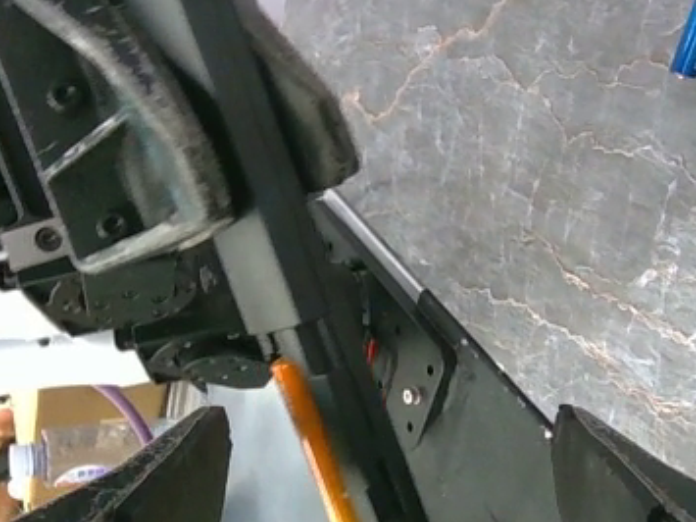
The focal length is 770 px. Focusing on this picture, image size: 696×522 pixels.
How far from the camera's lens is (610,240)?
0.31 m

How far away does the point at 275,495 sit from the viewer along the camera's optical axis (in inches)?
24.78

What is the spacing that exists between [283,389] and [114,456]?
685 mm

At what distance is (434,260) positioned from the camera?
0.43 meters

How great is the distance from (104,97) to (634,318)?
218 mm

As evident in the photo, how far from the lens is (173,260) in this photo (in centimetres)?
30.7

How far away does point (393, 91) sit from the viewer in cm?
47.1

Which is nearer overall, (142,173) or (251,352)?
(142,173)

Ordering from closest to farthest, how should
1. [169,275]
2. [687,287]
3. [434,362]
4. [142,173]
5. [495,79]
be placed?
[142,173]
[687,287]
[169,275]
[495,79]
[434,362]

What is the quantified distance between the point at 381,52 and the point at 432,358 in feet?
0.64

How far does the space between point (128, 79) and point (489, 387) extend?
290 millimetres

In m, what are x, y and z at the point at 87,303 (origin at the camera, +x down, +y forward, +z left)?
(0.017, 0.313, 0.104)

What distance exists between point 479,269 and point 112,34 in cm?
28.0

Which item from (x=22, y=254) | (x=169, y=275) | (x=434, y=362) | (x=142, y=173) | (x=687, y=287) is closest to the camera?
(x=142, y=173)

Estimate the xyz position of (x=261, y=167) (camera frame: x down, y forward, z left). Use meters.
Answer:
(-0.014, 0.123, 0.013)

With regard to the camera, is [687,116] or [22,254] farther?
[687,116]

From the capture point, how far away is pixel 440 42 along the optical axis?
0.43 m

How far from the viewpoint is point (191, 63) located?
0.413 ft

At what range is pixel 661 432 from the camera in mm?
286

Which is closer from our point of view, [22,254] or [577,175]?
[22,254]

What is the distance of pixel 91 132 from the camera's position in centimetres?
17.4

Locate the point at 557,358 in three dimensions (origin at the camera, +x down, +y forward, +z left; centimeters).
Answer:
(4.4, 33.9, -9.5)

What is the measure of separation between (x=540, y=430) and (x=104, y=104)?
0.820ft
